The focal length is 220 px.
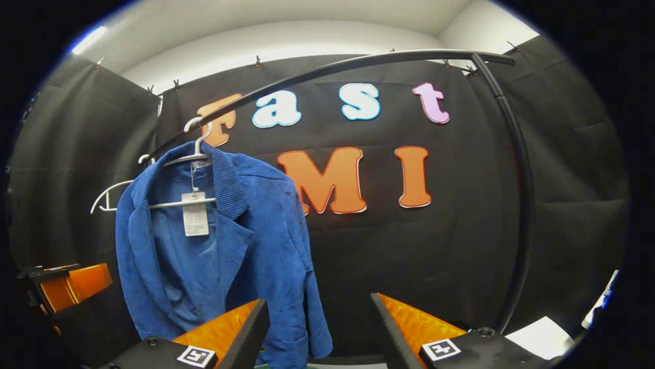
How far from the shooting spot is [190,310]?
1.091 ft

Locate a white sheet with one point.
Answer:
(539,337)

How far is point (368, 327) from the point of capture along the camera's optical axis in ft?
2.908

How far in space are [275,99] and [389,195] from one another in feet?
2.519

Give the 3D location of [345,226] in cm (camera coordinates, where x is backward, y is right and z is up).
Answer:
(-92.2, 8.0, -20.9)

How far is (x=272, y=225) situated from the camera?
399 mm

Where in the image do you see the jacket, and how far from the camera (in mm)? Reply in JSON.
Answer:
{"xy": [237, 258], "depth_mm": 333}

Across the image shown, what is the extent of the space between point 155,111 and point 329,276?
1.417 meters

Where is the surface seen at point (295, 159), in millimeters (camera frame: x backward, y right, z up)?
(-942, -143, 131)

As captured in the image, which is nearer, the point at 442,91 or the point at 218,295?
the point at 218,295

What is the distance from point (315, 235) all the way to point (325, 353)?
575mm

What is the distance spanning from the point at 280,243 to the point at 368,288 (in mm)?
732

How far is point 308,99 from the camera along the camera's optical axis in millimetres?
984

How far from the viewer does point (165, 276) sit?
331mm

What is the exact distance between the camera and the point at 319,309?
421 millimetres

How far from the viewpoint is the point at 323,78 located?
0.999 metres

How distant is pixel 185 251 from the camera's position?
0.361 metres

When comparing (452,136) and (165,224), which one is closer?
(165,224)
